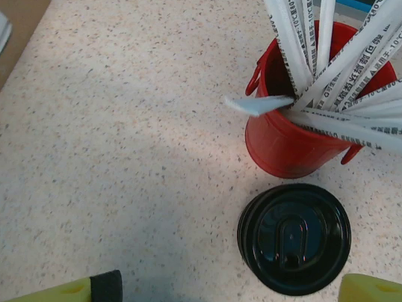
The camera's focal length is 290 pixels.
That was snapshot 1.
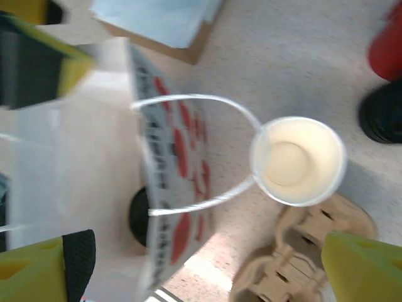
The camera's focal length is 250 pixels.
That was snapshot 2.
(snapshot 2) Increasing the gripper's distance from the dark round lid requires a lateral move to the right.
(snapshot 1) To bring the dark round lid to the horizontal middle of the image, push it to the left.
